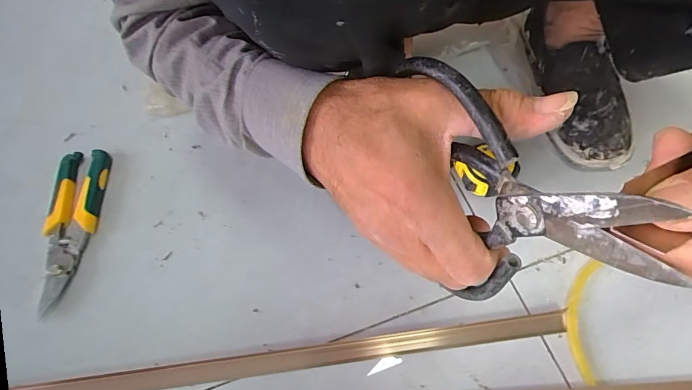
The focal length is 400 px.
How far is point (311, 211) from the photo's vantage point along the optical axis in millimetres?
492

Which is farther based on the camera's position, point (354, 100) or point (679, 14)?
point (679, 14)

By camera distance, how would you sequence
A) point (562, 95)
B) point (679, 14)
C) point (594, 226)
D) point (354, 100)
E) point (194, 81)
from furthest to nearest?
1. point (679, 14)
2. point (194, 81)
3. point (354, 100)
4. point (562, 95)
5. point (594, 226)

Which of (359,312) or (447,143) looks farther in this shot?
(359,312)

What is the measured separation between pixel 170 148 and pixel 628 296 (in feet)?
1.893

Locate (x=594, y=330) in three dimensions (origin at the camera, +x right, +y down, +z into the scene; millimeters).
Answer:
(256, 139, 412)

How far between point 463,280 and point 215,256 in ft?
1.128

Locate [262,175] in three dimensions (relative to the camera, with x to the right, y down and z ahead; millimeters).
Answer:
(-107, -25, 515)

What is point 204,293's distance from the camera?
0.450 m

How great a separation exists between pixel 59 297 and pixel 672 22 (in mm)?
709

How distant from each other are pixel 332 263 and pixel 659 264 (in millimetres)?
351

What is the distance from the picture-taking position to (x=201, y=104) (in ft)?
0.948

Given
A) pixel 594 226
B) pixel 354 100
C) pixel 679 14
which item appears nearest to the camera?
pixel 594 226

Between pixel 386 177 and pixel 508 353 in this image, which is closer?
pixel 386 177

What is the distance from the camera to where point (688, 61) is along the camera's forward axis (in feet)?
1.294

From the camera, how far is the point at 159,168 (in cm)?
53.2

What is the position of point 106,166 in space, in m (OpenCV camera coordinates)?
(-0.318, -0.038, 0.534)

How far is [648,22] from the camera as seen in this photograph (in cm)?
41.3

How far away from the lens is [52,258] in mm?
478

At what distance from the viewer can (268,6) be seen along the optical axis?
0.152m

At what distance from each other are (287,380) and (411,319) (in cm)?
14.2

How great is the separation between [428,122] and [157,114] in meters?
0.454

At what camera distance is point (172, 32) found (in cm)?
29.0
